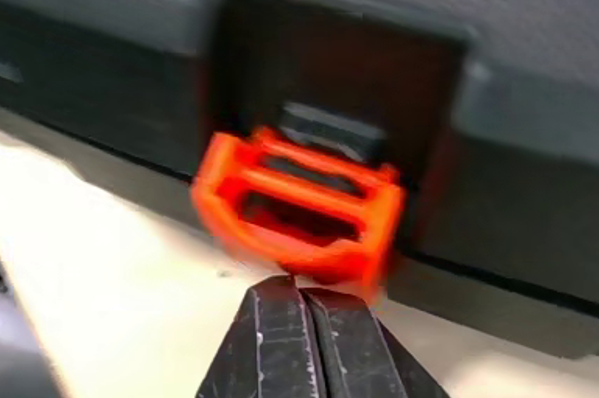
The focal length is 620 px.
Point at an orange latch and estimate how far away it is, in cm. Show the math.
Location: (302, 204)
Endpoints: (196, 175), (393, 238)
Apparent size = √((393 - 196)² + (238 - 175)²) = 207 px
True size ≈ 2.7 cm
Depth = focal length · true size / apparent size = 620 · 2.7 / 207 = 8.1 cm
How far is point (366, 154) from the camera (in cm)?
8.1
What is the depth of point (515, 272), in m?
0.083
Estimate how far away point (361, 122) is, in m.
0.081
